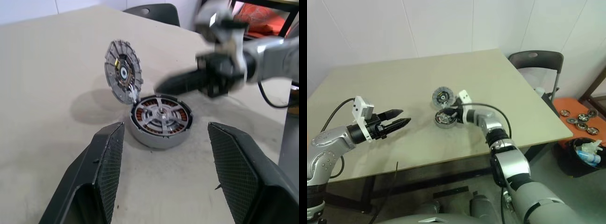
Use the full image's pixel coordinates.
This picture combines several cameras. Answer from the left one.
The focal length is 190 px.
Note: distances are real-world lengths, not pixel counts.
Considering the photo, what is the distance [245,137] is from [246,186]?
0.064 ft

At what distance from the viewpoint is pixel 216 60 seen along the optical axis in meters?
0.245

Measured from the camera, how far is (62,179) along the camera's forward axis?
6.3cm

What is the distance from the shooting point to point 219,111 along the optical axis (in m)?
0.311

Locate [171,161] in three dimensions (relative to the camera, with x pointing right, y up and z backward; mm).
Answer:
(25, -62, -229)

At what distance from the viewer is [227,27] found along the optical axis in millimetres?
224

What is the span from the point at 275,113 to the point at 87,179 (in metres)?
0.347

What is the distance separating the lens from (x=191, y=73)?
259 mm

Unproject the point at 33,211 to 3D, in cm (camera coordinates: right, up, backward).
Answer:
(-11.3, -9.6, -17.5)

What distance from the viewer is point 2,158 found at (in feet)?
0.710

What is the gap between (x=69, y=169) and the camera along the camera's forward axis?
0.066 metres

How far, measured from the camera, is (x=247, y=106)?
326mm

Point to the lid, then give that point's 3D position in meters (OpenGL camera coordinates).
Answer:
(122,71), at (-0.036, 0.052, -0.234)

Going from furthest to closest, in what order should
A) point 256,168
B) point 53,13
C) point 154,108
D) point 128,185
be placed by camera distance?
point 53,13 > point 154,108 > point 128,185 > point 256,168

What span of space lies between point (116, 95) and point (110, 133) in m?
0.144

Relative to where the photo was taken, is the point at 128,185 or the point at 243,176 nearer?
the point at 243,176

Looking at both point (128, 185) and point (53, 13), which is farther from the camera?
point (53, 13)

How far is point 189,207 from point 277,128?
0.660ft
